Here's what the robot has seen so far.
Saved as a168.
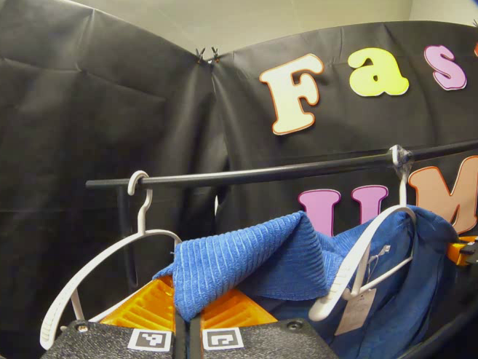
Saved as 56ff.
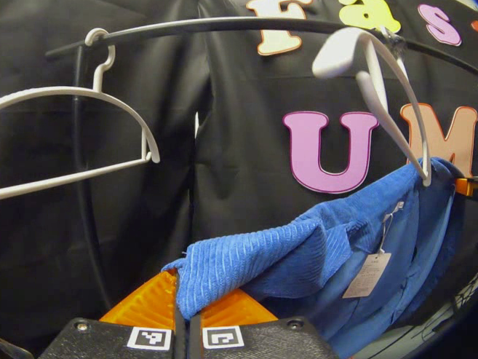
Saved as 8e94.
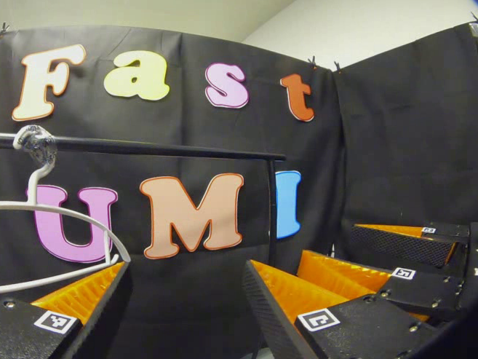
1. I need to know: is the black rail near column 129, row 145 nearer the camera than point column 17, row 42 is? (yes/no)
yes
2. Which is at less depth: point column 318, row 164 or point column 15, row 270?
point column 15, row 270
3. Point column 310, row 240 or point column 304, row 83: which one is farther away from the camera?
point column 304, row 83
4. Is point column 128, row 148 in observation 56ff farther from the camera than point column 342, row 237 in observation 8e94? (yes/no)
no
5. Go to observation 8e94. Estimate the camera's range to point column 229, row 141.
72.2 cm
